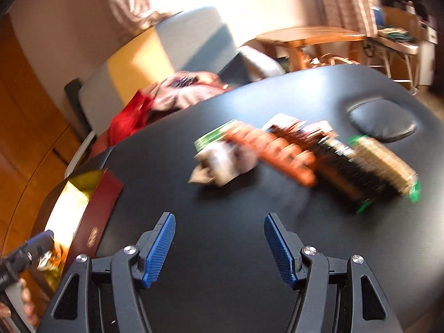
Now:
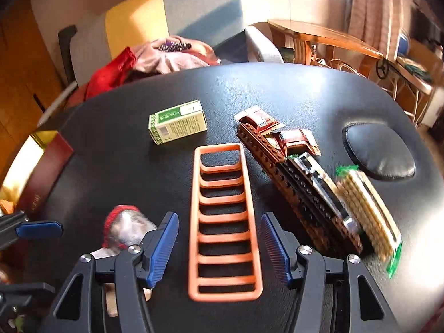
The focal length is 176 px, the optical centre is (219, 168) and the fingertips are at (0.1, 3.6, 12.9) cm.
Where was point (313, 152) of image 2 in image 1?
[331, 135]
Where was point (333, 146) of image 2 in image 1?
[345, 128]
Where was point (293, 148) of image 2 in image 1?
[315, 137]
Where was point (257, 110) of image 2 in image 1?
[282, 115]
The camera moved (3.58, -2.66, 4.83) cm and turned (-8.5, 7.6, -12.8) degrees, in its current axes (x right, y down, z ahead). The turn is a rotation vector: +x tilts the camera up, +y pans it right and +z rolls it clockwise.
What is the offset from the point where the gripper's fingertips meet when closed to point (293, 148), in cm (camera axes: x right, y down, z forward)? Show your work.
Same point in image 1: (315, 137)
Lens distortion: noticeable, but triangulation still works here
With the camera's turn undone = (315, 137) rotated by (8.5, -7.6, 12.8) degrees = (296, 131)
Shift in y = 131 - 148 = -17 px
Pixels from centre = 131 - 168 = -37 px
Depth = (focal length × move down - pixels from centre × move ahead) / shift = (176 × (-2.66) - (-37) × 4.83) / (-17) = (-468.16 - (-178.71)) / (-17) = -289.45 / (-17) = 17.0 cm
Right of the camera ≈ 7.7 cm
Down from the camera ≈ -2.1 cm
From the fingertips = (right, down, depth) - fingertips = (7.7, -2.1, 17.0) - (0.1, 3.6, 12.9) = (7.6, -5.7, 4.1) cm
Between the fingers? no
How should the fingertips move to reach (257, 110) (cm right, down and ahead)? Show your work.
Same point in image 1: (282, 115)
Lens distortion: too large to triangulate
Depth ≈ 22.5 cm
Right of the camera ≈ 5.2 cm
Down from the camera ≈ -8.0 cm
From the fingertips = (right, down, depth) - fingertips = (5.2, -8.0, 22.5) - (0.1, 3.6, 12.9) = (5.1, -11.6, 9.6) cm
Between the fingers? no
